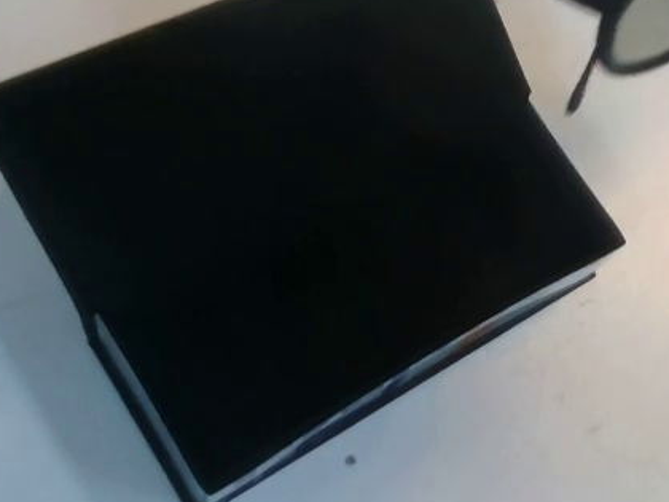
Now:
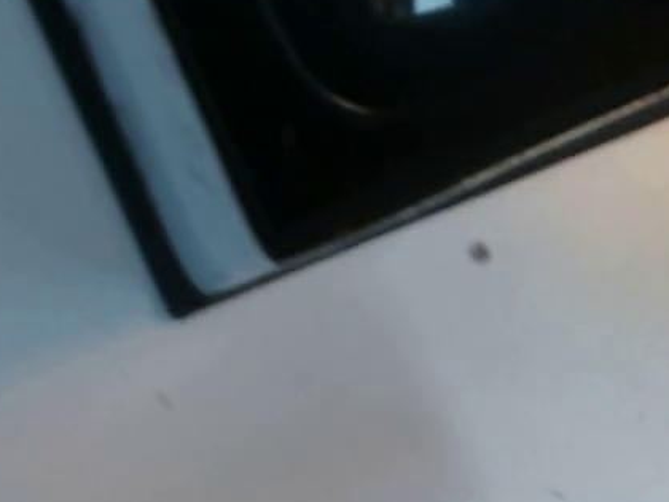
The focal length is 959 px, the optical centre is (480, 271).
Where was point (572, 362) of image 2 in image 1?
[432, 501]
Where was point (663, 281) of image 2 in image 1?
[477, 451]
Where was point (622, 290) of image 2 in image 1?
[455, 461]
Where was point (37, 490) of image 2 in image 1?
out of view
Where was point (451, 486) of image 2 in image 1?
out of view
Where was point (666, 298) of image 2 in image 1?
[480, 460]
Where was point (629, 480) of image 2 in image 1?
out of view
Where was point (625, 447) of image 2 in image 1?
out of view
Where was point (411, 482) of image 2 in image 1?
out of view
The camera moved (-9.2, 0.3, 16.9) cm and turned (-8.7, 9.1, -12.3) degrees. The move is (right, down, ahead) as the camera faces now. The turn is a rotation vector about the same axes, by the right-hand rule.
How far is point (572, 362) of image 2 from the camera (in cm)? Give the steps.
In image 1: (432, 501)
Lens distortion: small
Without the rotation = (432, 501) rotated by (8.7, -9.1, 12.3) degrees = (248, 324)
Disparity in x = 248 - 572 = -324 px
Pixels from centre = 248 - 480 = -232 px
Depth = (focal length × move right - pixels from centre × move ahead) / disparity = (959 × (-9.2) - (-232) × 16.9) / (-324) = (-8822.8 - (-3920.8)) / (-324) = -4902 / (-324) = 15.1 cm
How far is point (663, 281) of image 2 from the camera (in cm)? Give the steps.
In image 1: (477, 451)
Lens distortion: small
Without the rotation = (477, 451) rotated by (8.7, -9.1, 12.3) degrees = (303, 285)
Disparity in x = 303 - 663 = -360 px
Pixels from centre = 303 - 480 = -177 px
Depth = (focal length × move right - pixels from centre × move ahead) / disparity = (959 × (-9.2) - (-177) × 16.9) / (-360) = (-8822.8 - (-2991.3)) / (-360) = -5831.5 / (-360) = 16.2 cm
